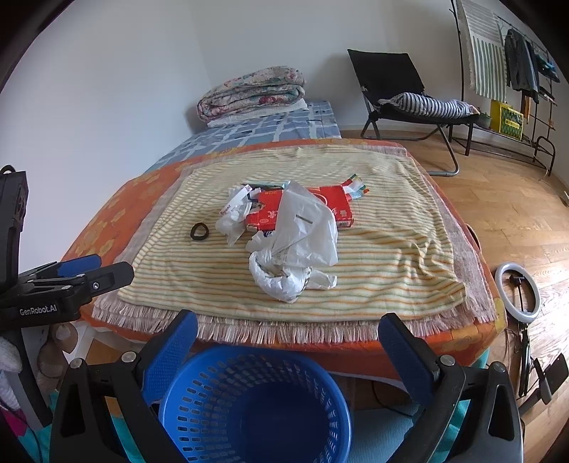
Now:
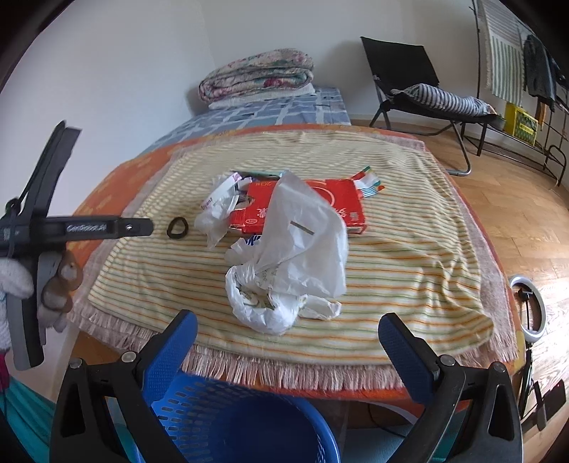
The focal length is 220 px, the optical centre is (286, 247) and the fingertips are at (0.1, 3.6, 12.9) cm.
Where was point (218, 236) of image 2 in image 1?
[237, 234]
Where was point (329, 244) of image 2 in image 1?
[324, 229]
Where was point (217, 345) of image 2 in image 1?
[242, 315]
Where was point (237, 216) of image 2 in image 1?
[252, 217]
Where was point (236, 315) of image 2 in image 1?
[260, 284]
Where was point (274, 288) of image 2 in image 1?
[287, 263]
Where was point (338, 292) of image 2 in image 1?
[333, 262]
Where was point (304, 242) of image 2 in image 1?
[306, 229]
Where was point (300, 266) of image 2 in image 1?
[304, 246]
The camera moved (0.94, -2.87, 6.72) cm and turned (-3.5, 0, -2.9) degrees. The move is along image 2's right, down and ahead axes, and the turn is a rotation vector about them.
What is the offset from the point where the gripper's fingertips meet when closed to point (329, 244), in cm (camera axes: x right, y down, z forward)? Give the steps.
Match in image 1: (324, 229)
Lens distortion: small
Corrected for the turn = (324, 229) rotated by (3.5, 0, 2.9) degrees = (325, 217)
Parallax in y = 217 - 244 = -27 px
Pixels from centre = 217 - 247 = -30 px
Depth = (focal length * move down - pixels from centre * move ahead) / parallax = (220 * (-2.87) - (-30) * 6.72) / (-27) = (-631.4 - (-201.6)) / (-27) = -429.8 / (-27) = 15.9 cm
Right of the camera = (x - centre x) * depth / focal length = (329 - 286) * 15.9 / 220 = 3.1 cm
Down from the camera = (y - centre y) * depth / focal length = (244 - 247) * 15.9 / 220 = -0.2 cm
Offset = (right, down, depth) - fingertips = (3.1, -0.2, 15.9) - (0.1, 3.6, 12.9) = (3.0, -3.8, 3.0) cm
If I closed now, would that point be between the fingertips? no
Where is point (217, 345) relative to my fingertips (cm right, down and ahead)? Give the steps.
Match in image 1: (242, 315)
Lens distortion: too large to triangulate
Depth: about 18.1 cm
Right of the camera: about -6.4 cm
Down from the camera: about 9.0 cm
Offset = (right, down, depth) - fingertips = (-6.4, 9.0, 18.1) - (0.1, 3.6, 12.9) = (-6.5, 5.4, 5.2) cm
If I closed now, would that point be between the fingertips? no
